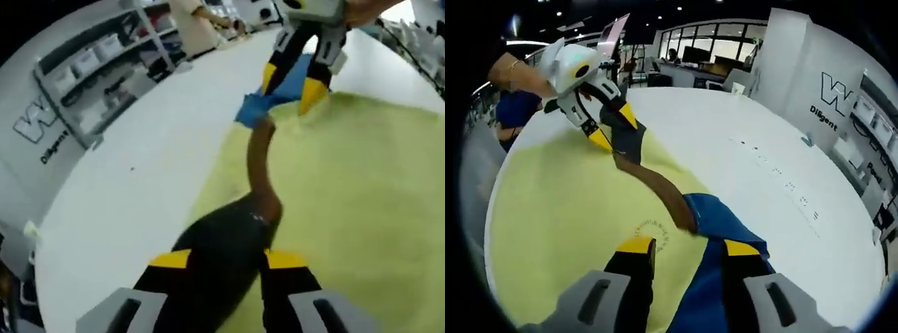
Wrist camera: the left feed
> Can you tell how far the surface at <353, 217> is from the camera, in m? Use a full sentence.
Measured from the camera, the surface at <353, 217> is 0.108 metres away.
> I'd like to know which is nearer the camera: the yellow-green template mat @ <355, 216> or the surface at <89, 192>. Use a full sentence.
Comparing the yellow-green template mat @ <355, 216> and the surface at <89, 192>, the smaller distance from the camera belongs to the yellow-green template mat @ <355, 216>.
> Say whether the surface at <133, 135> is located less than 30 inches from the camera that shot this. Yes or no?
yes
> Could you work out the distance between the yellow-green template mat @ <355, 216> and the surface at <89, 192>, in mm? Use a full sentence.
The direct distance between the yellow-green template mat @ <355, 216> and the surface at <89, 192> works out to 480 millimetres.
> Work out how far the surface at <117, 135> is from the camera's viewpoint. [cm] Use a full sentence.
Measured from the camera, the surface at <117, 135> is 52.1 centimetres away.
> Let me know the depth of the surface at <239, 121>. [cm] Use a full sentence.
The surface at <239, 121> appears at a camera distance of 22.3 centimetres.
